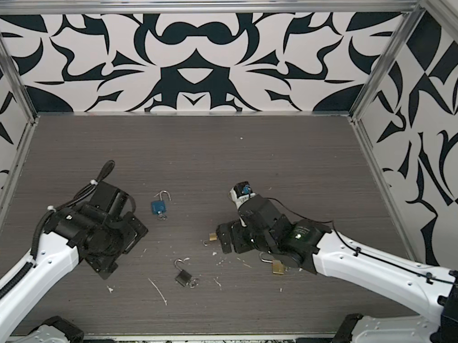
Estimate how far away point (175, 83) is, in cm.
118.1
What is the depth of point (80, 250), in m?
0.541
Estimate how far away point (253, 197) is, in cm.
67.4
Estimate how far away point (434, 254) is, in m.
0.920
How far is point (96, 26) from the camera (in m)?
1.019
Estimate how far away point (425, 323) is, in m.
0.526
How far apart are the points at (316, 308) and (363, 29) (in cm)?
80.8
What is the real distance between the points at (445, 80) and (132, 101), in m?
0.923
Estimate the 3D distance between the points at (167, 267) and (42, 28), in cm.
76.9
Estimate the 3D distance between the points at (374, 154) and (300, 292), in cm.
61.8
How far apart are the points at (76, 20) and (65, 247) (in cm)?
72.9
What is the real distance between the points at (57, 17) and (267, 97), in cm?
74.2
